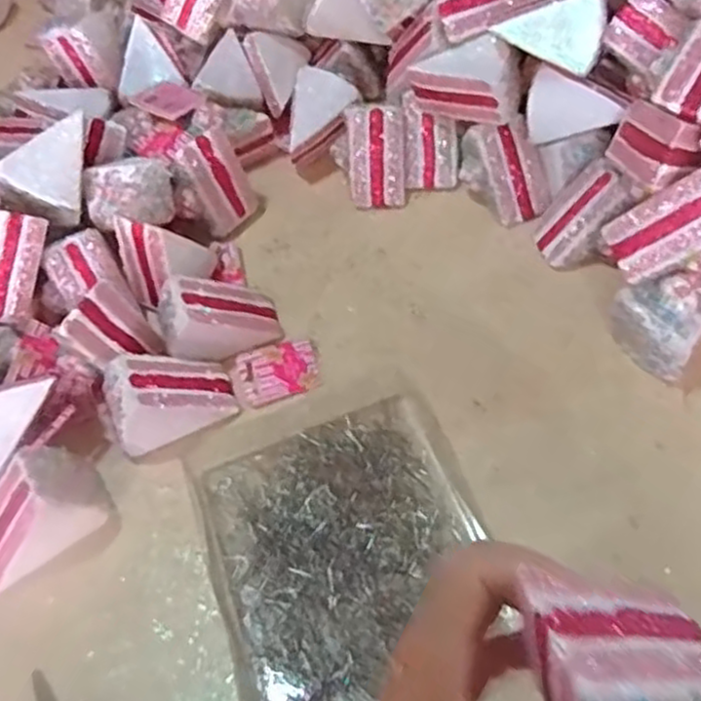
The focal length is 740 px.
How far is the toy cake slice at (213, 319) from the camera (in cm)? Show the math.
Edge pixels: (157, 313), (283, 329)
Real size: about 10.1 cm
Size in the image = sqrt((283 - 157)^2 + (329 - 313)^2) = 127 px
Distance from the camera = focal length * real size / size in the image = 740 * 10.1 / 127 = 58.9 cm
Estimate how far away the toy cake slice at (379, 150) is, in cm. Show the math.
Edge pixels: (374, 103), (377, 209)
Real size: about 9.6 cm
Size in the image = sqrt((377 - 374)^2 + (209 - 103)^2) = 106 px
Distance from the camera = focal length * real size / size in the image = 740 * 9.6 / 106 = 67.0 cm
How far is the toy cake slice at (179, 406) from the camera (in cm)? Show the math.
Edge pixels: (103, 406), (240, 406)
Real size: about 10.1 cm
Size in the image = 240 - 103 = 137 px
Distance from the camera = focal length * real size / size in the image = 740 * 10.1 / 137 = 54.6 cm
